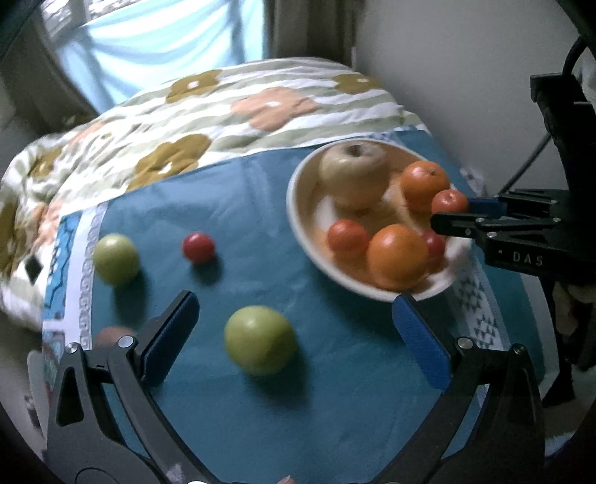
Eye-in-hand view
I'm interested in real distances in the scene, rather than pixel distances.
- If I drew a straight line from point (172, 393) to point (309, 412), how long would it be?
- 12.2 cm
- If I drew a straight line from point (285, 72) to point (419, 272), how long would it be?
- 99.7 cm
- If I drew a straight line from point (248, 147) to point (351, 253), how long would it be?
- 51.1 cm
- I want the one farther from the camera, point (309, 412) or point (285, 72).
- Point (285, 72)
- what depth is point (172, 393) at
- 14.3 cm
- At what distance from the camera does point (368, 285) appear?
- 19.3 cm
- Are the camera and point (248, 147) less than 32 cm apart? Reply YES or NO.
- NO
